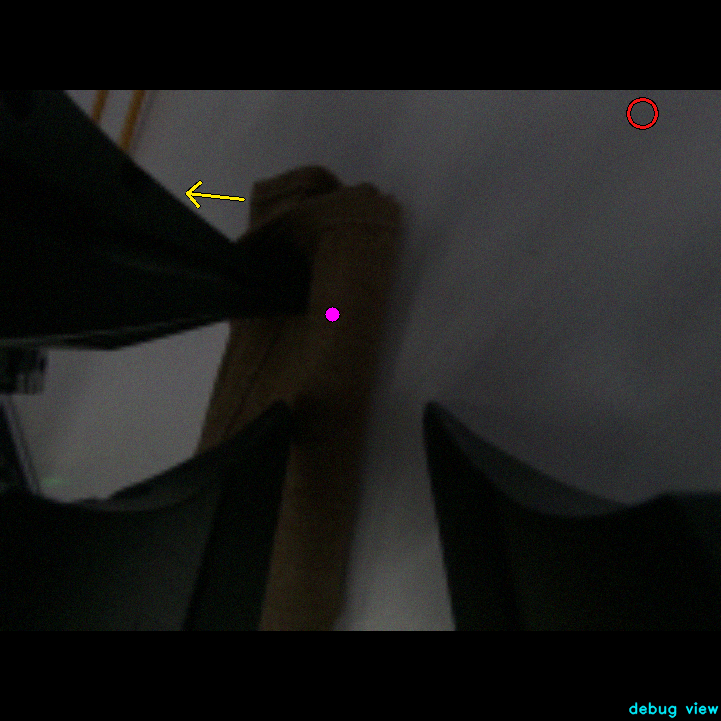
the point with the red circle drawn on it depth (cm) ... 12
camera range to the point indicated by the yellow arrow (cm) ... 24
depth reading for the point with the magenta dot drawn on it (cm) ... 15
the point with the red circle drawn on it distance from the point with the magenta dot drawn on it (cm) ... 10
